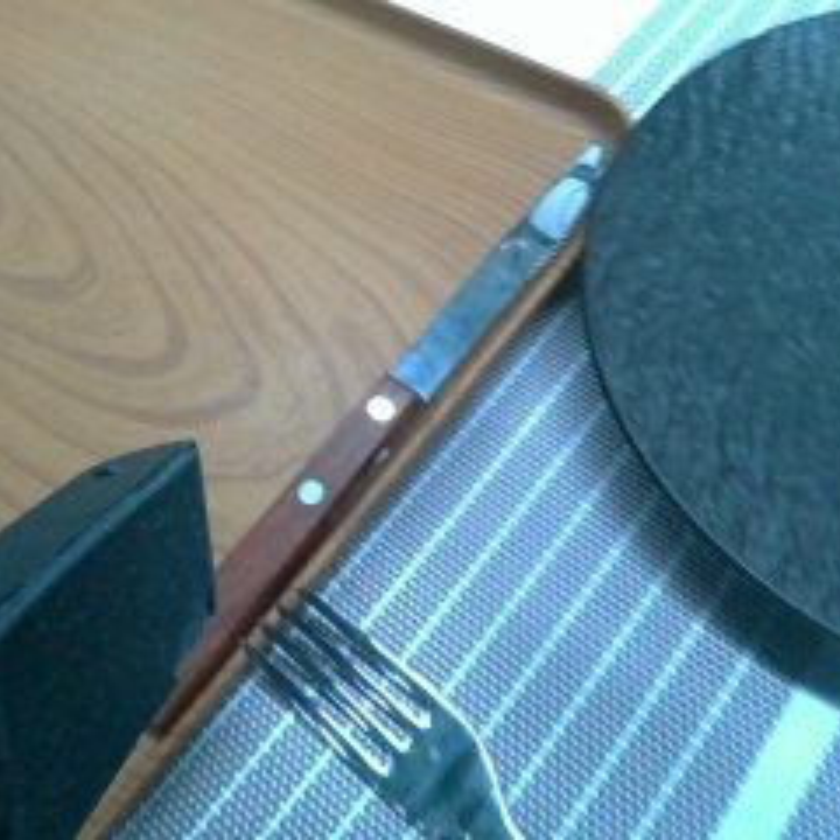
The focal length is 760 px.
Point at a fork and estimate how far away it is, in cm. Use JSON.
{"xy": [386, 726], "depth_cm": 17.2}
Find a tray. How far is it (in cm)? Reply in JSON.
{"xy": [36, 229], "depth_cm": 24.5}
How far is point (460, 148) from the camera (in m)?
0.248
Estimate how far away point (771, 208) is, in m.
0.213
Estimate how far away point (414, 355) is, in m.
0.207
